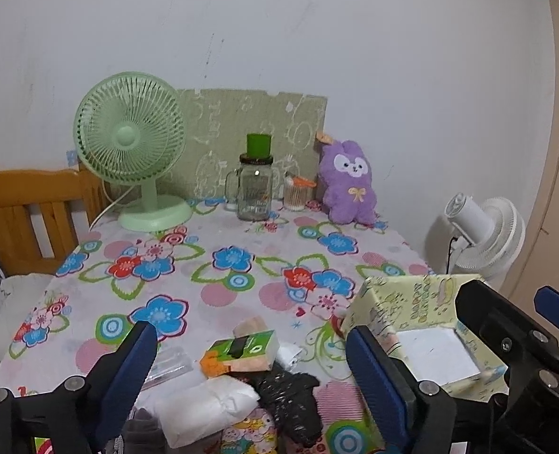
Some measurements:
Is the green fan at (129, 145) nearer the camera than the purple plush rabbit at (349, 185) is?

yes

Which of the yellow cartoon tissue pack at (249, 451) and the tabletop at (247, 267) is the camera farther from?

tabletop

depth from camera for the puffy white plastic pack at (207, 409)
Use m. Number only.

0.203

